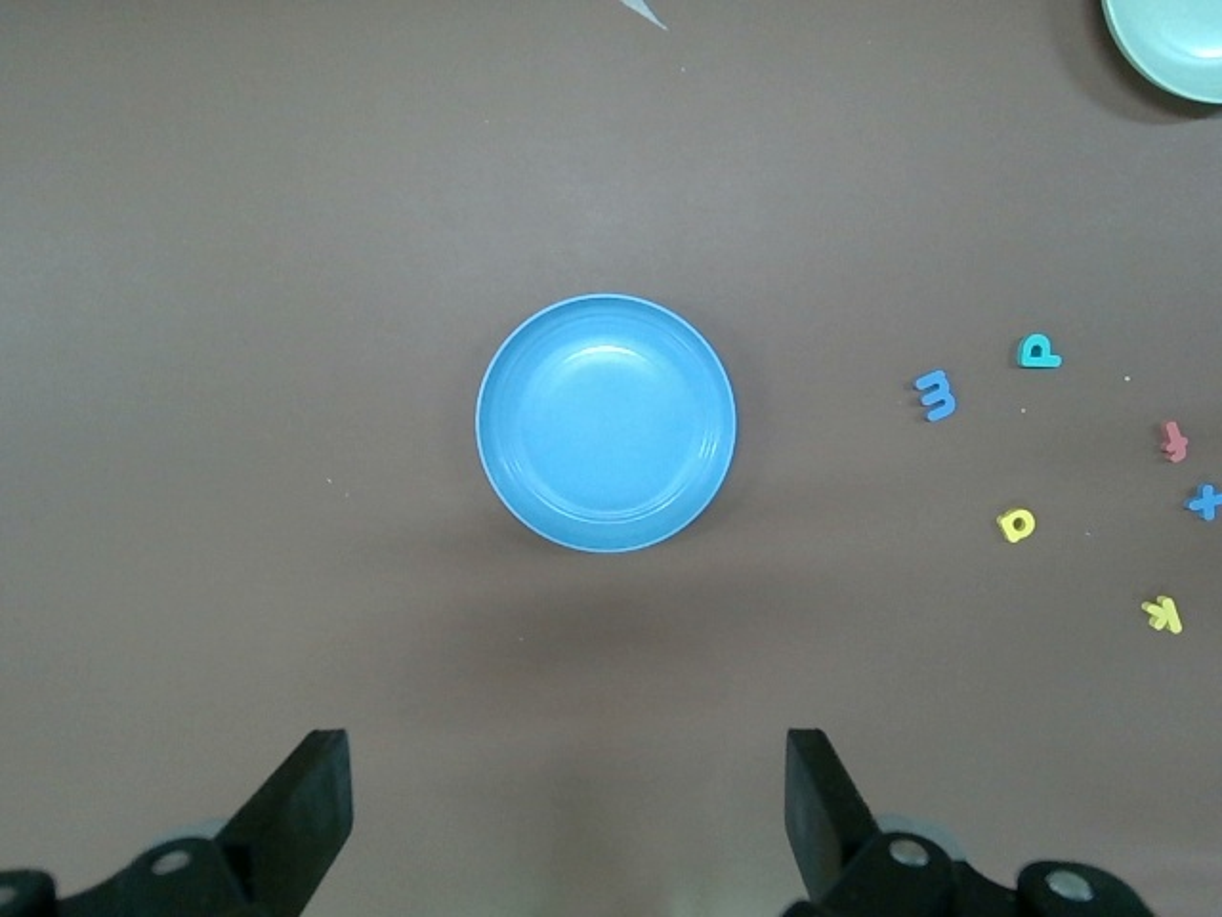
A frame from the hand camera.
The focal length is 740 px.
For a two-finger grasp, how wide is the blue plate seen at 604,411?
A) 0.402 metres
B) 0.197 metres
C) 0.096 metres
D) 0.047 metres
B)
